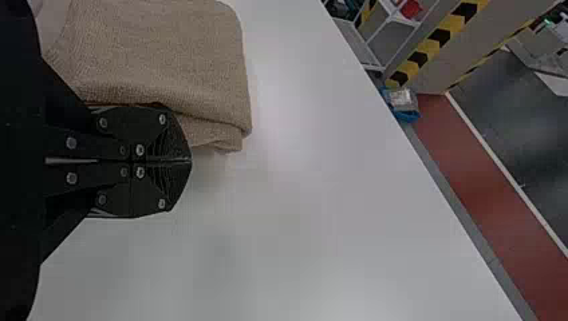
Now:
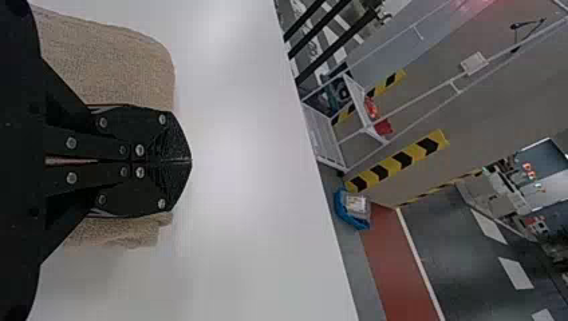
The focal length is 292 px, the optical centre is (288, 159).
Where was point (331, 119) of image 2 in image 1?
[354, 22]
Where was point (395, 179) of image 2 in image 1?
[437, 61]
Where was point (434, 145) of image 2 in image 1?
[473, 7]
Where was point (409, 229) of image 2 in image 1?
[463, 110]
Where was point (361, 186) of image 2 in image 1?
[402, 80]
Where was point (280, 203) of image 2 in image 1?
[323, 72]
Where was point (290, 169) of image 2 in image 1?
[323, 47]
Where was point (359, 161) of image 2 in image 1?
[394, 54]
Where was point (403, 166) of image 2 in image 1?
[442, 43]
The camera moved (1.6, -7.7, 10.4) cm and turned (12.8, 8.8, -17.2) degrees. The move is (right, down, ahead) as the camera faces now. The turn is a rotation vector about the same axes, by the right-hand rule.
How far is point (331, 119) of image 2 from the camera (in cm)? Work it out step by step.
Match in image 1: (354, 22)
Lens distortion: small
Without the rotation = (354, 22) rotated by (-12.8, -8.8, 17.2) degrees = (330, 113)
Shift in y = 113 − 119 = -6 px, too small to triangulate
Depth ≈ 256.3 cm
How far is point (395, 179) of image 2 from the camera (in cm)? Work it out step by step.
Match in image 1: (437, 61)
Lens distortion: small
Without the rotation = (437, 61) rotated by (-12.8, -8.8, 17.2) degrees = (392, 170)
Shift in y = 170 − 179 = -9 px, too small to triangulate
Depth ≈ 224.9 cm
